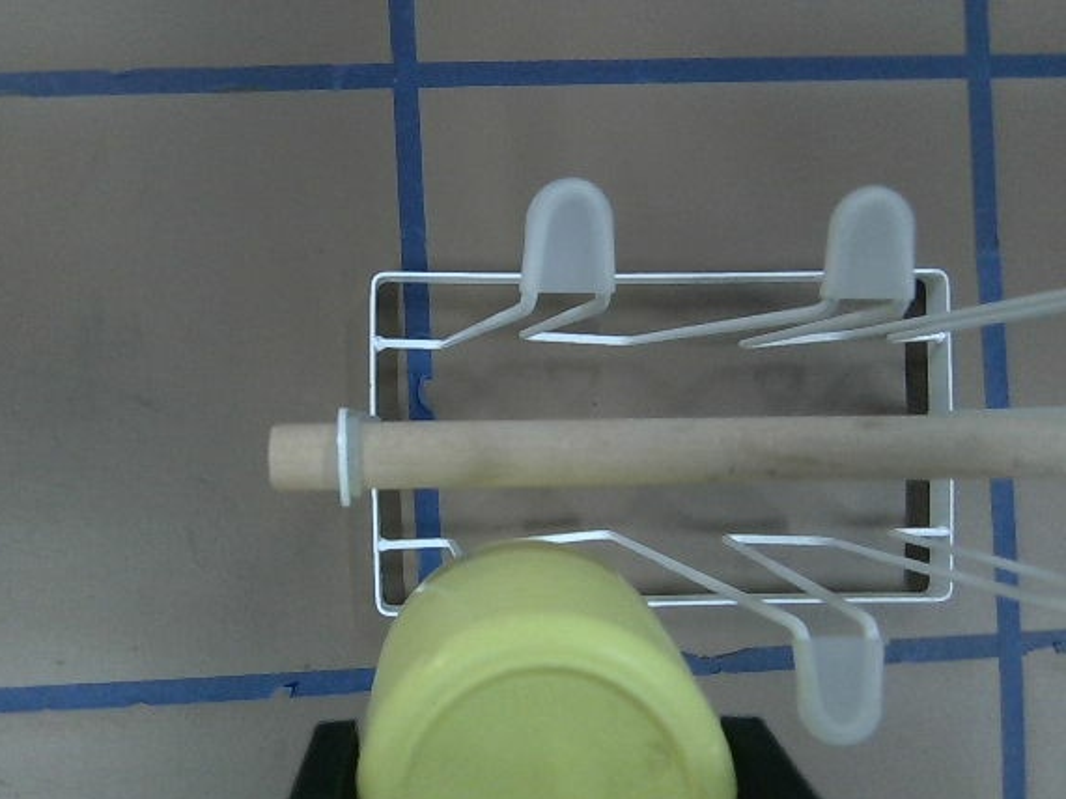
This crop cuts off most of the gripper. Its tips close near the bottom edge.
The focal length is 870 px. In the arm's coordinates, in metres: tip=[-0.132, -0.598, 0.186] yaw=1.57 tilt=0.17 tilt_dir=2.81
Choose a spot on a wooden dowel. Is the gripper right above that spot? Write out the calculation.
Wooden dowel: at (656, 454)
Spot straight below the gripper: (536, 760)
Error right in the image ≈ 0.027 m
Error up in the image ≈ 0.057 m
Image right, in the arm's axes = (cos(yaw), sin(yaw)) = (cos(1.57), sin(1.57)) = (0.001, 1.000)
Image up, in the arm's axes = (-sin(yaw), cos(yaw)) = (-1.000, 0.001)
Move = error right × image right + error up × image up = 0.027 × (0.001, 1.000) + 0.057 × (-1.000, 0.001) = (-0.057, 0.027) m
Target = tip + move = (-0.132, -0.598) + (-0.057, 0.027) = (-0.189, -0.571) m
Distance to move = √((-0.057)² + 0.027²) = 0.063 m
Lined up (within 0.02 m)? 0.063 ≥ 0.02, so no
